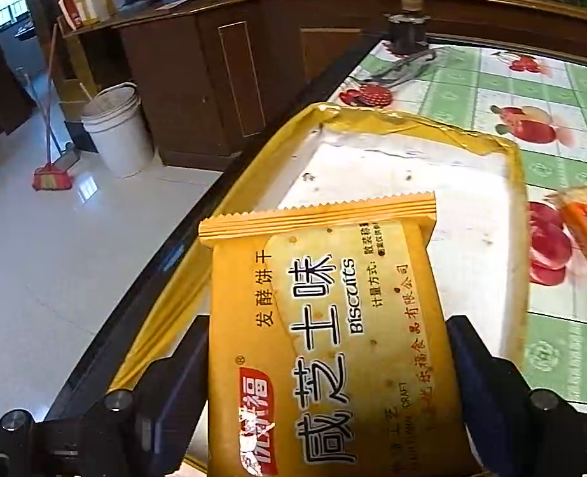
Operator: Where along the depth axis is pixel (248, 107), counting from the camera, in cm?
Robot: 149.3 cm.
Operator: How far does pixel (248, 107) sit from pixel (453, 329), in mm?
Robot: They're about 1512 mm apart.
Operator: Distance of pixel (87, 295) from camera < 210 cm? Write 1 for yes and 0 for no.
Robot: 1
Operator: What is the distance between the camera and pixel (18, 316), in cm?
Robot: Around 126.4 cm.
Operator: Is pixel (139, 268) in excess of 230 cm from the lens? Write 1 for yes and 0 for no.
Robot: 0
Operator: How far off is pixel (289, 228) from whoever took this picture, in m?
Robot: It's about 0.125 m away.
